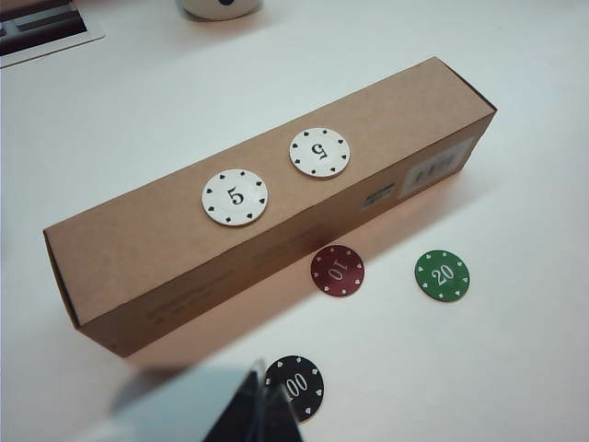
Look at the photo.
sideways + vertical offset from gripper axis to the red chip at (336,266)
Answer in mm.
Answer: Right 32 millimeters / down 94 millimeters
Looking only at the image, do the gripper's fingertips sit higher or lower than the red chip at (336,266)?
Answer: Lower
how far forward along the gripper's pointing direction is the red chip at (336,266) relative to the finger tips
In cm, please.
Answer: 18.2 centimeters
